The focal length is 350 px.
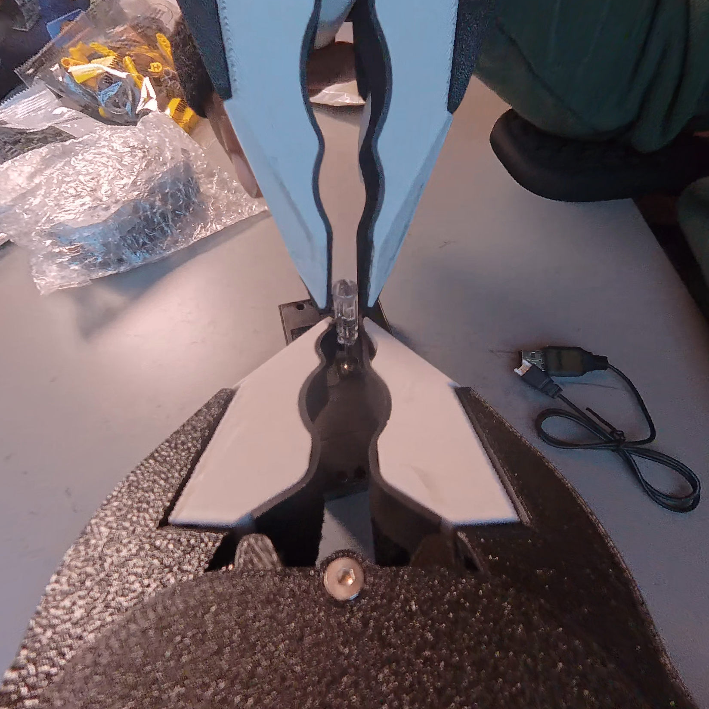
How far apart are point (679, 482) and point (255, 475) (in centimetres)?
20.9

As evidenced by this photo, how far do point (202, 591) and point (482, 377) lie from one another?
0.179 meters

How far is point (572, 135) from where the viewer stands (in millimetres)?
279

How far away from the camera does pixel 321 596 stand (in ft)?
0.163

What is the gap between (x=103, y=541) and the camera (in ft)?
0.196

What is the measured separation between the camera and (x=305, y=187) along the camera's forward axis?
0.102 metres

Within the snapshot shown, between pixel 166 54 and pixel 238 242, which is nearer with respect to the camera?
pixel 238 242

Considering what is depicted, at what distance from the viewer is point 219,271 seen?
9.37 inches

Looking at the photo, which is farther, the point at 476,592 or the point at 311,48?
the point at 311,48

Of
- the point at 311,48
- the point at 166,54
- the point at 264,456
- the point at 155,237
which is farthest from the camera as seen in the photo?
the point at 166,54

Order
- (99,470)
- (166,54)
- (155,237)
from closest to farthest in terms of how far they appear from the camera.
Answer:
(99,470) → (155,237) → (166,54)

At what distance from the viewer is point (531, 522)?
0.210 feet

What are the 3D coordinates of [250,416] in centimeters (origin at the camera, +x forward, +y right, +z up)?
(8.7, -2.6, -1.6)

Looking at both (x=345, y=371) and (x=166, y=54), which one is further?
(x=166, y=54)

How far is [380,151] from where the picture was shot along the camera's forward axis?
0.103 metres

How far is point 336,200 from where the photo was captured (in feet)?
0.917

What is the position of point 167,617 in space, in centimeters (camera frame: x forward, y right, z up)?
(4.7, -2.6, -3.6)

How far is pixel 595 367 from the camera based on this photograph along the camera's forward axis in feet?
0.640

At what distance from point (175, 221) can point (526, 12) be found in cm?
24.9

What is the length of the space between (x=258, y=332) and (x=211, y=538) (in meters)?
0.163

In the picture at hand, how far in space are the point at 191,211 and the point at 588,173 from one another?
0.301 meters

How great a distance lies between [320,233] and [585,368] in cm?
16.9

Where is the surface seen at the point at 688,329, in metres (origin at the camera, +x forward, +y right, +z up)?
(0.218, 0.209, 0.016)
